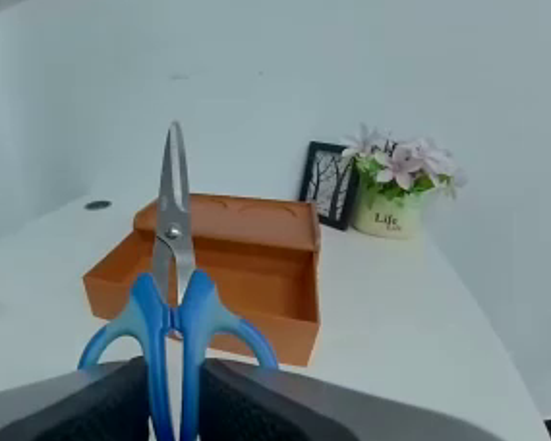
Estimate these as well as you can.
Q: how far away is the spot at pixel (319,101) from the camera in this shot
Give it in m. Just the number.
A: 0.682
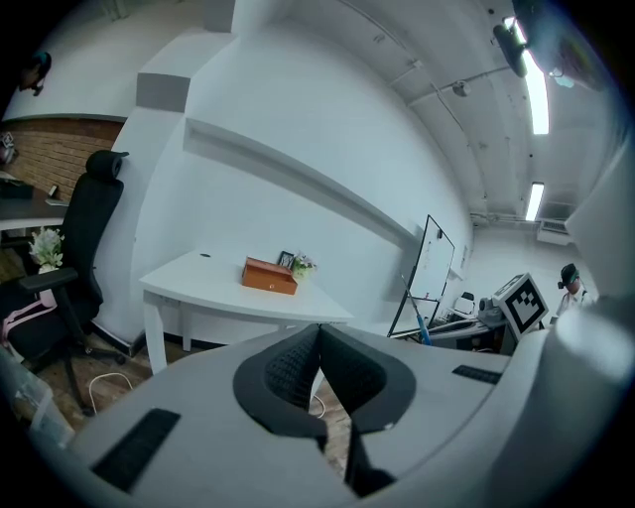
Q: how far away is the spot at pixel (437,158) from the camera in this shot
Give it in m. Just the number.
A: 2.108
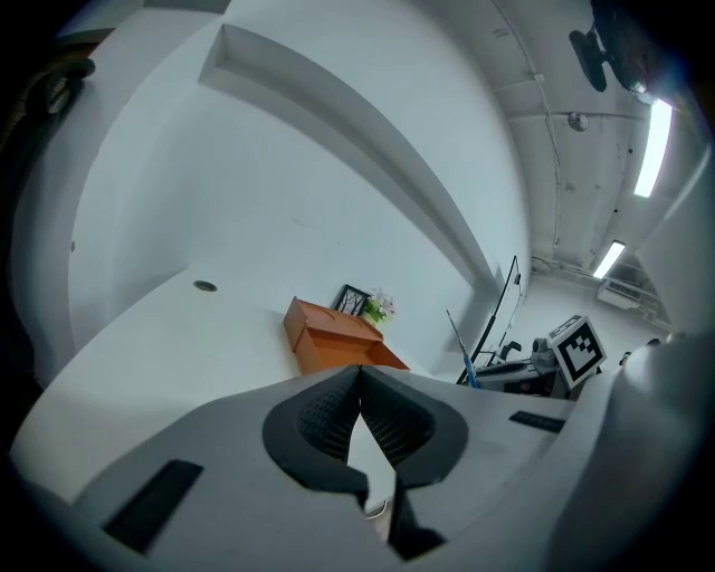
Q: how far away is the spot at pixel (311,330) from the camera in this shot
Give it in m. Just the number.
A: 0.431
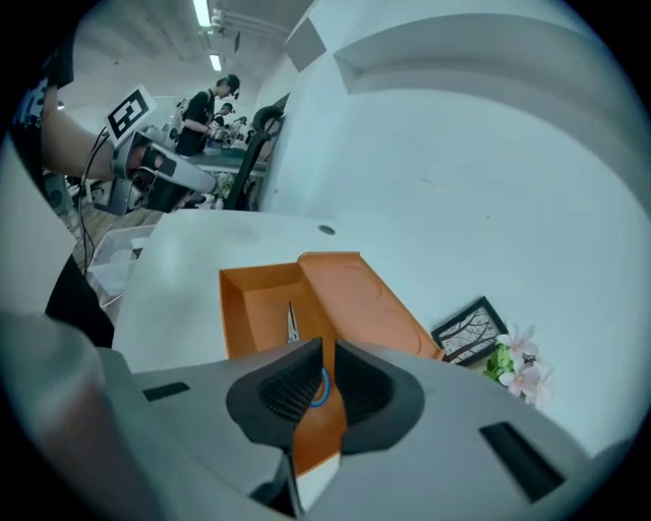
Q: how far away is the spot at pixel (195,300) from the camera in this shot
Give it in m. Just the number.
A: 0.225
